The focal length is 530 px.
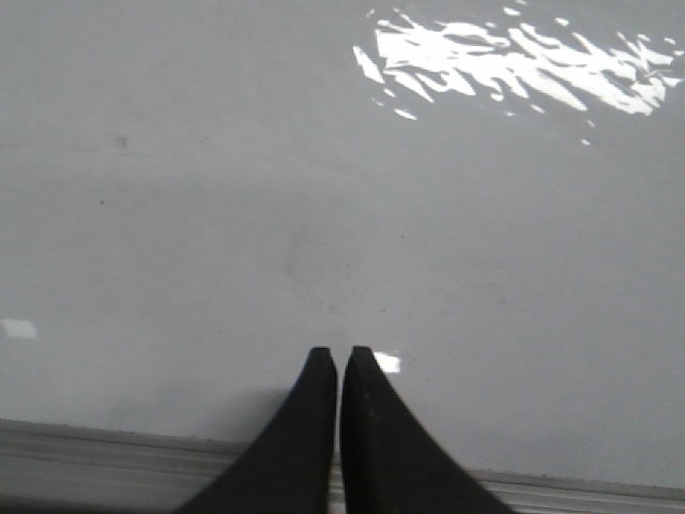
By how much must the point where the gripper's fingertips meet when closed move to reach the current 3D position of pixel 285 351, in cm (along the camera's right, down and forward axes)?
(-1.8, 0.3, 4.8)

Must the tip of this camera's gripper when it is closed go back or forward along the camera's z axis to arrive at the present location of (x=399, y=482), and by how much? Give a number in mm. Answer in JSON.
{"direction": "back", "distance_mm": 49}

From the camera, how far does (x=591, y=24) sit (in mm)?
169

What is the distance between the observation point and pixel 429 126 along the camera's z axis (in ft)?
0.55

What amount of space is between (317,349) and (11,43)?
5.45 inches

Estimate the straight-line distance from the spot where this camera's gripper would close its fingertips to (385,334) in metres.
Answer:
0.05

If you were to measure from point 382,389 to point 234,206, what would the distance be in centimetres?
9.0

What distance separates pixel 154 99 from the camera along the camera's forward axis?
166 mm

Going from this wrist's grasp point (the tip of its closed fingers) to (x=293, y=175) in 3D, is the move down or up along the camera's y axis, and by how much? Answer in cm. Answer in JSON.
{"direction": "up", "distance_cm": 5.2}

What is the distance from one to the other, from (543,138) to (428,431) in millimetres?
97

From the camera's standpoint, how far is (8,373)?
0.15 meters

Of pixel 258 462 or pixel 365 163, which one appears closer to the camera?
pixel 258 462

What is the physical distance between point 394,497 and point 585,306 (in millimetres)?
122

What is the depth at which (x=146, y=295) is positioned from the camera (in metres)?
0.16

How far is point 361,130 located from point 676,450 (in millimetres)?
138

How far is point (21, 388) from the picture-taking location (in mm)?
153

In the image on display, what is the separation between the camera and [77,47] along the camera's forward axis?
16.6 centimetres

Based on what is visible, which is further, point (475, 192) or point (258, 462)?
point (475, 192)

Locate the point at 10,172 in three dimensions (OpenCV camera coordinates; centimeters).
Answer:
(-10.2, -1.9, 16.3)

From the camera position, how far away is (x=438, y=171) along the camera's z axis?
166 mm

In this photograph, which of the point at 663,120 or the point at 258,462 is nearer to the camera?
the point at 258,462

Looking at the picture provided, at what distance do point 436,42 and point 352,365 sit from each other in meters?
0.11

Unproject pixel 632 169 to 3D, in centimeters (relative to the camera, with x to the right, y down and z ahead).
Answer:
(9.0, -2.1, 16.7)

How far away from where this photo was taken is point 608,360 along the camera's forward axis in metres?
0.16

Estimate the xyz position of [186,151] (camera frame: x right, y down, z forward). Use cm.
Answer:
(-4.9, -2.6, 16.6)
